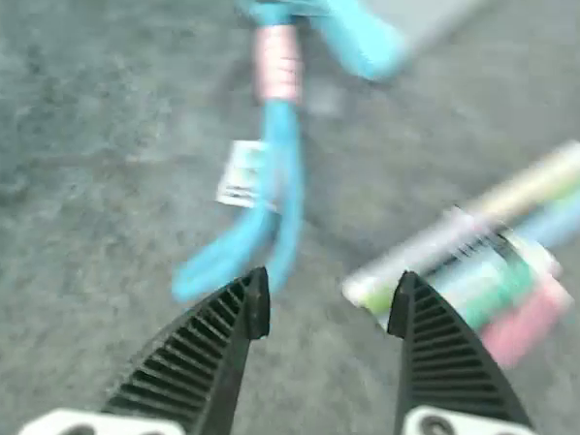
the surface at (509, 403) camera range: 3.2 inches
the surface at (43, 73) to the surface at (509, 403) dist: 8.0 inches
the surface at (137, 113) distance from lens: 7.6 inches
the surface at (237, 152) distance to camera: 7.9 inches
